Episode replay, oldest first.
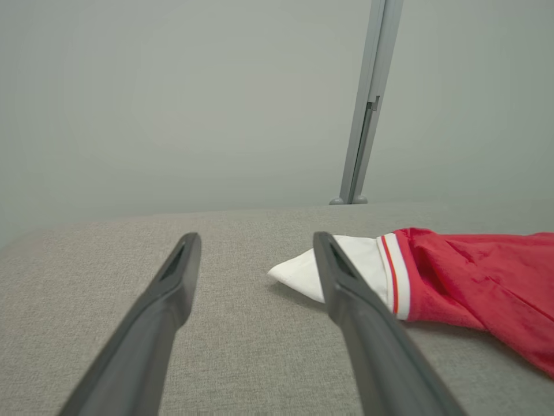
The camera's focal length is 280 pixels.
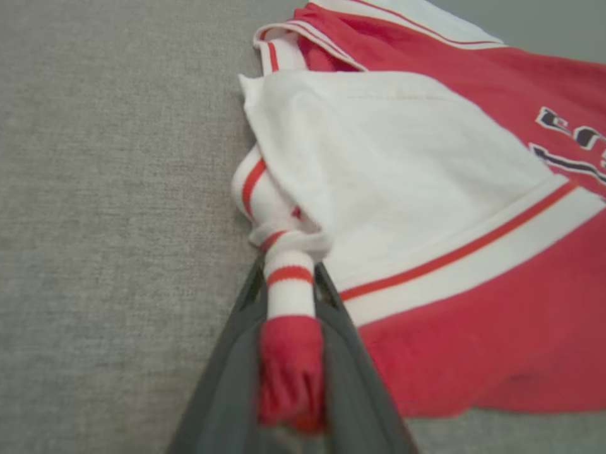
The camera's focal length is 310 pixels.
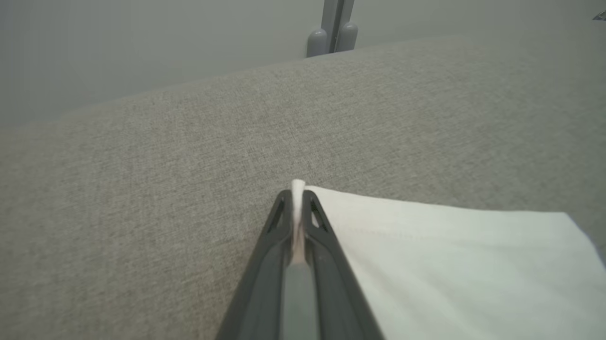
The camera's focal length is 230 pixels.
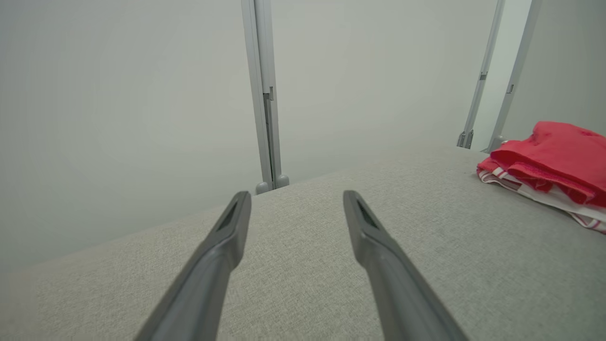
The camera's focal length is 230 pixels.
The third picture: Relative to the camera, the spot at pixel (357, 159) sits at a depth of 12 cm.
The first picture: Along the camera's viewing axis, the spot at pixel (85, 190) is 68 cm out.
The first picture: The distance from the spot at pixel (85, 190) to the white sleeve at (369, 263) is 71 cm.
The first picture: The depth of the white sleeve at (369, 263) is 27 cm.
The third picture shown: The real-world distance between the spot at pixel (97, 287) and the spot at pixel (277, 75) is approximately 16 cm.
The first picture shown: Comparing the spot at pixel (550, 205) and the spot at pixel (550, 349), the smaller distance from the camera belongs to the spot at pixel (550, 349).
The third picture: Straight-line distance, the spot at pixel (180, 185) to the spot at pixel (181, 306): 5 cm.
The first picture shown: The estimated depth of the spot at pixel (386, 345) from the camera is 6 cm.
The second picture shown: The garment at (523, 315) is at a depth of 10 cm.
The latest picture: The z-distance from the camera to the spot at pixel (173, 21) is 45 cm.
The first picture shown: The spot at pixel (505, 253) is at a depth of 26 cm.
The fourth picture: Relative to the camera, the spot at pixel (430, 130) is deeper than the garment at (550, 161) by 72 cm.
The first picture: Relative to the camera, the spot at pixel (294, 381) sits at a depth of 20 cm.
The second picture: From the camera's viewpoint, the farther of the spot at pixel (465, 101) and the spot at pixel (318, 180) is the spot at pixel (465, 101).
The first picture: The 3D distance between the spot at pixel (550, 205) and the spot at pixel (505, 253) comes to 41 cm.
